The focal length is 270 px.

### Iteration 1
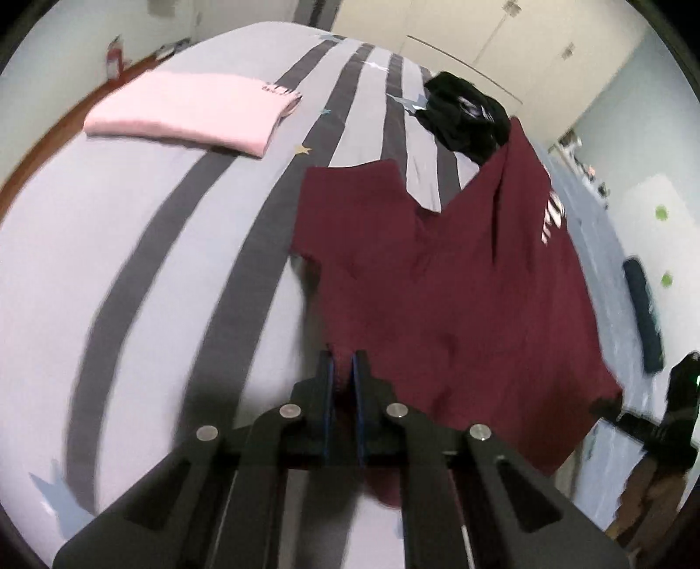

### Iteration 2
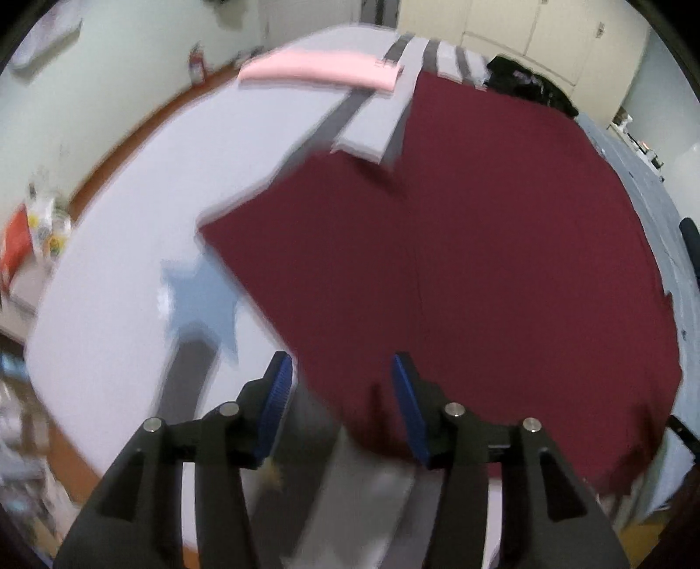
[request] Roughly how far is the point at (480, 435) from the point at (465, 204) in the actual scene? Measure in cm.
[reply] 20.9 cm
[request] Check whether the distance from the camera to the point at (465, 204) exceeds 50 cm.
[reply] Nope
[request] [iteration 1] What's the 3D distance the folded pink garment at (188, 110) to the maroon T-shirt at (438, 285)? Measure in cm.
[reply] 32.6 cm
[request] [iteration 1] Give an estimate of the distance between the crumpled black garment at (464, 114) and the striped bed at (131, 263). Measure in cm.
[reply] 53.9 cm
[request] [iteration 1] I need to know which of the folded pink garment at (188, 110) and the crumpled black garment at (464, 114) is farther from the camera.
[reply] The crumpled black garment
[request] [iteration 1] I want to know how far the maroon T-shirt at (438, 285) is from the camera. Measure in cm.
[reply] 21.9 cm
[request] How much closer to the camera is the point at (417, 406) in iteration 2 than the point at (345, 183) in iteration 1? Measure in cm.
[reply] 15.9 cm
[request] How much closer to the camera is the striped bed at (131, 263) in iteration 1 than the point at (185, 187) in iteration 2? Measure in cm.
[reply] 7.8 cm
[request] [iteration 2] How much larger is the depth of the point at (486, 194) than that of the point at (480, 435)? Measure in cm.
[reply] 16.4 cm
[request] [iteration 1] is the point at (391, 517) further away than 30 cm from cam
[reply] Nope
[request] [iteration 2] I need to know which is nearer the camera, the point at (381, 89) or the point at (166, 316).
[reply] The point at (166, 316)
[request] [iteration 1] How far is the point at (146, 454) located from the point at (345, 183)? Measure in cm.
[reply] 27.3 cm
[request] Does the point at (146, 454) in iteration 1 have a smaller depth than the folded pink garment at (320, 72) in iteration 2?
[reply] Yep
